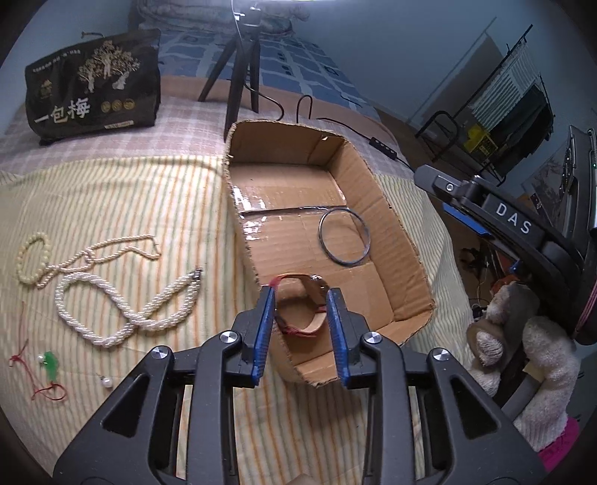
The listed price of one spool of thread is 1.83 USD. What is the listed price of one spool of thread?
1.83 USD
Say the depth of the cardboard box at (407, 239). [mm] Reply in plain English.
The picture puts the cardboard box at (407, 239) at a depth of 241 millimetres.
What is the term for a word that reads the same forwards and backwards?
Such a word is called a palindrome.
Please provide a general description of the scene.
The photograph shows a bedroom in which a black two-jawed gripper reaches towards a bed covered with striped and checked fabric. An open cardboard box holding a reddish band and a dark ring rests on the bed, with beaded jewellery and a black bag to its left. A tripod, a plush toy and hanging garments are also visible around the room.
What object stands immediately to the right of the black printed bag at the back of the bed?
A black tripod
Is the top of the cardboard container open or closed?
The top of the cardboard container is open.
